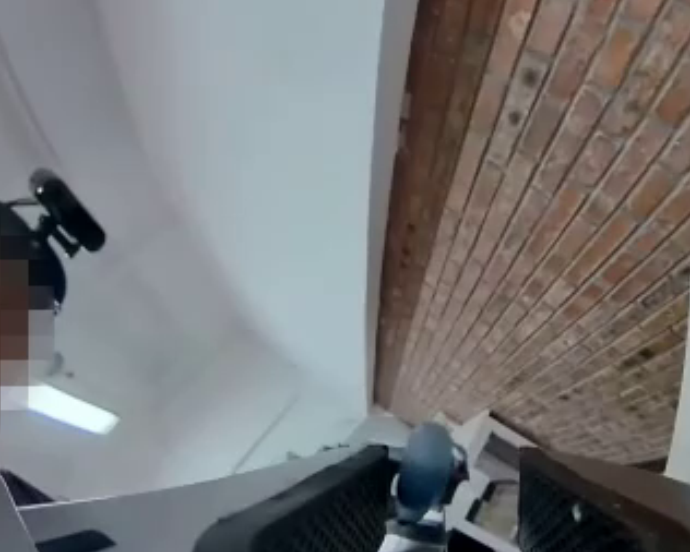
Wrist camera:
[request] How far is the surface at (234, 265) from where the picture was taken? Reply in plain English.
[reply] About 7.0 feet from the camera.
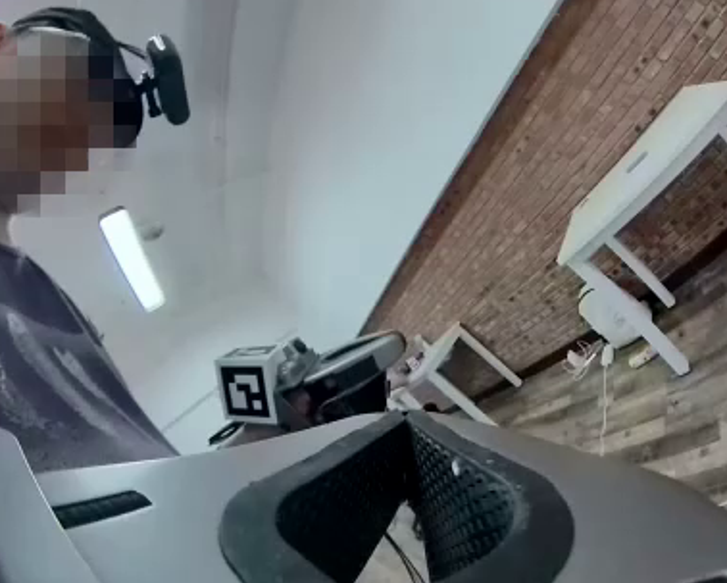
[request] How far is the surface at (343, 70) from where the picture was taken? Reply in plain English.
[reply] About 5.3 feet from the camera.
